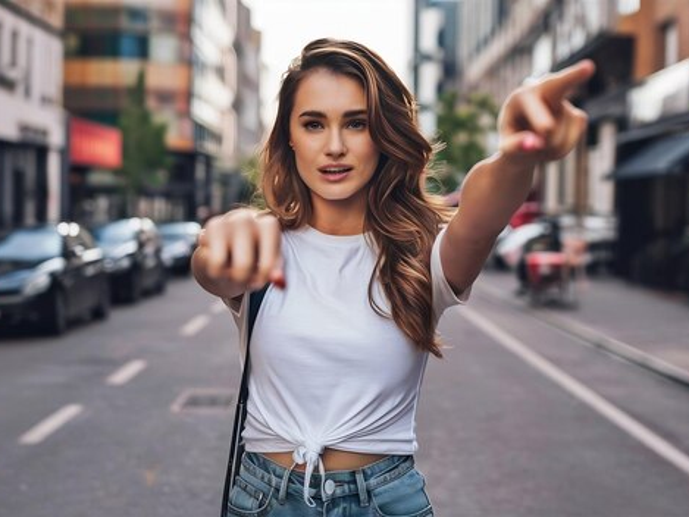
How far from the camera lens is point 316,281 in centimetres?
249

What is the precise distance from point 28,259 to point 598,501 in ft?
36.1

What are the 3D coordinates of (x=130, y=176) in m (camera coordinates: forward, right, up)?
(52.41, -9.56, 3.63)

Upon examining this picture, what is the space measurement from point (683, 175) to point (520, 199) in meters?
25.8

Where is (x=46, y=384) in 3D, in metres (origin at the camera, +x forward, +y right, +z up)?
(11.02, -2.79, -1.18)

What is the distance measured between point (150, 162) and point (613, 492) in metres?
47.6

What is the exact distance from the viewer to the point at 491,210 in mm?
2185

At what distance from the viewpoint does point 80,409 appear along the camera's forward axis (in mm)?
9585

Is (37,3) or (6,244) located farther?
(37,3)

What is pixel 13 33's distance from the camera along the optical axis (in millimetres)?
33530

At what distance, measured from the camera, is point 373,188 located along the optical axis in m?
2.59

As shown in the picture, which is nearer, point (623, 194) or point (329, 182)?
point (329, 182)

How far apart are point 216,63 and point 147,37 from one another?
1427 centimetres

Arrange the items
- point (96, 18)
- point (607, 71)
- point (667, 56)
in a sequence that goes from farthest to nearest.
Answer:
point (96, 18) > point (607, 71) > point (667, 56)

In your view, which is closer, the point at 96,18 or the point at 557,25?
the point at 557,25

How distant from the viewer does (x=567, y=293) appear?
22284 millimetres

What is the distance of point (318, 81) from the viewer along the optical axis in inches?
98.7

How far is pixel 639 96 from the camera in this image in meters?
28.9

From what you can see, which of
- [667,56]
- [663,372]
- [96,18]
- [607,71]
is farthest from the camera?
[96,18]

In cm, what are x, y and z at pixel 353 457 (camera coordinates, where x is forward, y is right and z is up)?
(252, 2, -43)

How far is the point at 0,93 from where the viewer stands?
104ft

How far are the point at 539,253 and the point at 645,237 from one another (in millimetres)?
8821

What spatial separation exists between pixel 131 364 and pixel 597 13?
2419 cm
